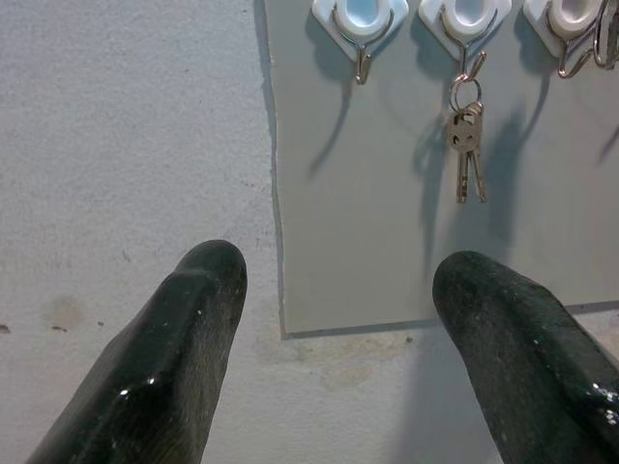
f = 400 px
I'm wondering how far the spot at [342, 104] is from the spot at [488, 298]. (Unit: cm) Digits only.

18.6

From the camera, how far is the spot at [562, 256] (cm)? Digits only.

28.6

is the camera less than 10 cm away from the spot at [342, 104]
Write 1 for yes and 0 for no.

0

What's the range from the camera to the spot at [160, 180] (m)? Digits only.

0.246

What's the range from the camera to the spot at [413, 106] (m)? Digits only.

0.241

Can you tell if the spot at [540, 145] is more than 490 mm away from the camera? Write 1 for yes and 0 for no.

0

